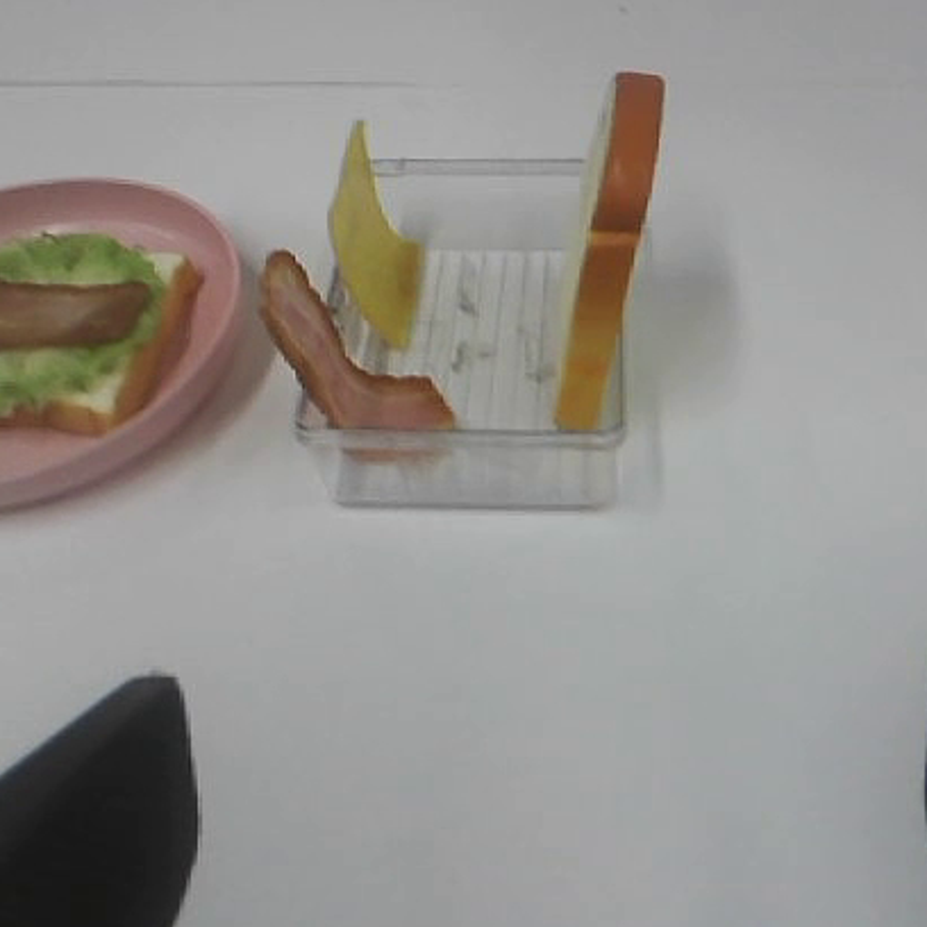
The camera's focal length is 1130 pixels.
Horizontally, the bacon at (357,398) is offset from the gripper to the left.
The bacon at (357,398) appears at a camera distance of 18.3 in.
